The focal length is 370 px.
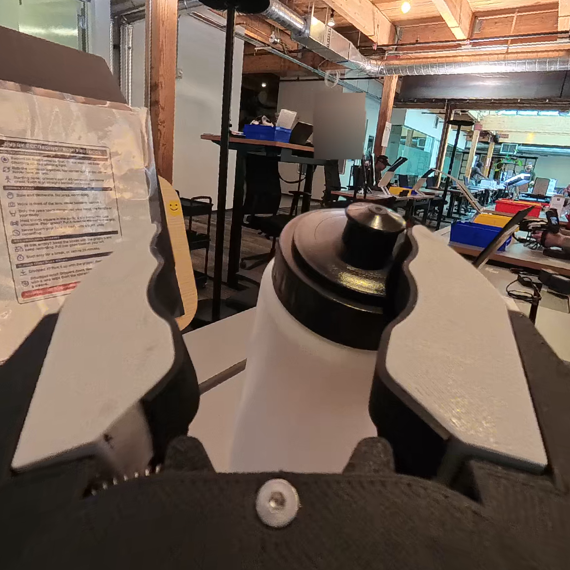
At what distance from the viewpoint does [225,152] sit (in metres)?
2.086

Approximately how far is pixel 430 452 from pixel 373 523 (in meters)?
0.022

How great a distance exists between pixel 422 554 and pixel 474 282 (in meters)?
0.068

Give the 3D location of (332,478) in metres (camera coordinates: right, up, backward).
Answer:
(0.007, -0.027, -0.055)

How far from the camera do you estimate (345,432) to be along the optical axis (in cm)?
13.5

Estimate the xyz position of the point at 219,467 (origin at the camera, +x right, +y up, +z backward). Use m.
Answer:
(-0.080, -0.223, -0.485)

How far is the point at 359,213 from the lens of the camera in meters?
0.126

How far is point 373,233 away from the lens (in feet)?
0.395

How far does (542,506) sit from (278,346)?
8.8 cm

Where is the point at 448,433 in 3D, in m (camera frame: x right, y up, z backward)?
(0.028, -0.025, -0.065)

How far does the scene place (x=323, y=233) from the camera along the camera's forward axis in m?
0.135

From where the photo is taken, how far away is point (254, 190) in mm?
3122

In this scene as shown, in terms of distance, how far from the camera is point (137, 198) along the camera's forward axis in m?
0.499

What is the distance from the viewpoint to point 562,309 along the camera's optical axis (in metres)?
1.325

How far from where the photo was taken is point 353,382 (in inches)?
5.00
